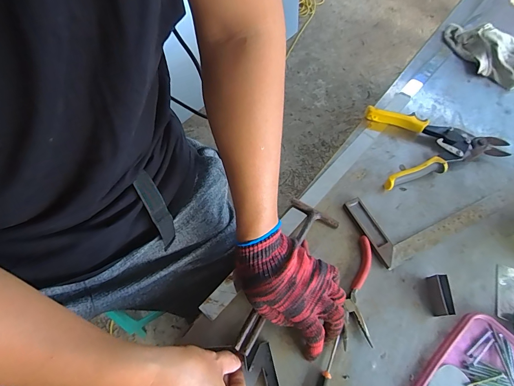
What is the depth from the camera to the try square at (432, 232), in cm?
49.8
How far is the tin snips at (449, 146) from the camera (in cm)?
54.7
